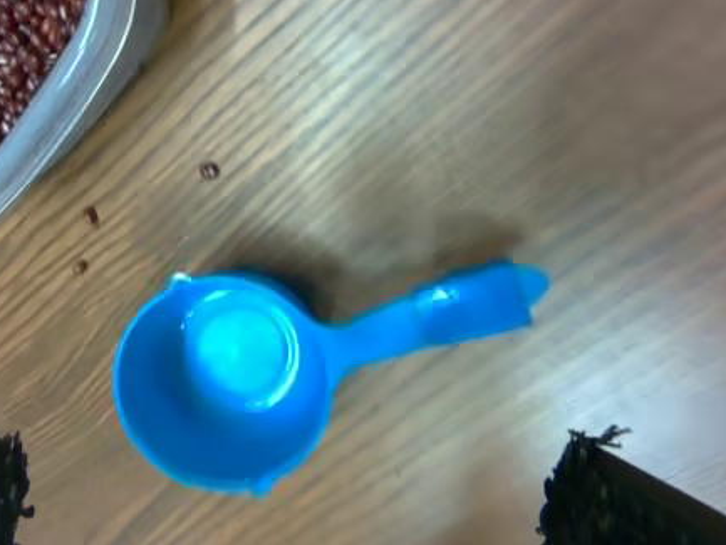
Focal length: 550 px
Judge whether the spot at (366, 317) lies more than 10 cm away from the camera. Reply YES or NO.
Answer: YES
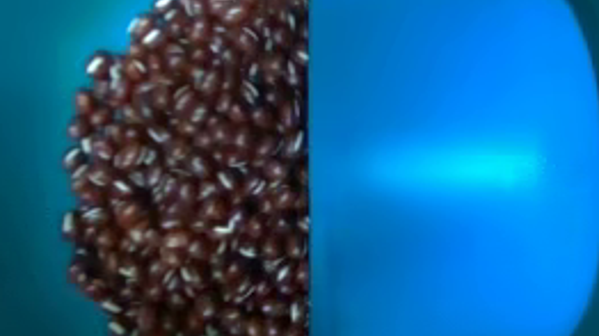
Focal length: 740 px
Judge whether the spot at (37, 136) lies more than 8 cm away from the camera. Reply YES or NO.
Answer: YES
